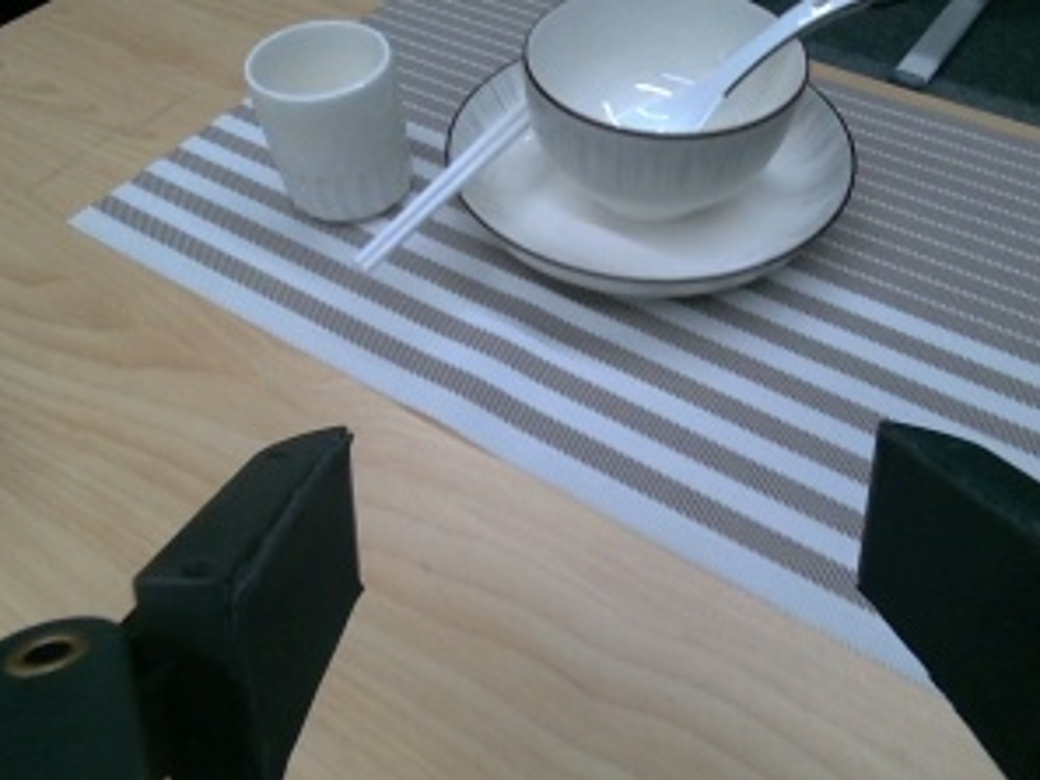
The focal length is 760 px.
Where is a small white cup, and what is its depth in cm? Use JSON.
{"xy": [327, 166], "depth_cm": 33.0}
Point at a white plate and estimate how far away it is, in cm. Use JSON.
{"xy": [691, 253], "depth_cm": 33.6}
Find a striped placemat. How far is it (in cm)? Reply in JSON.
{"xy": [691, 410], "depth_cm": 29.7}
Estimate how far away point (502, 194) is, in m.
0.358
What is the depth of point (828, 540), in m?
0.265
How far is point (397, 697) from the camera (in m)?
0.238
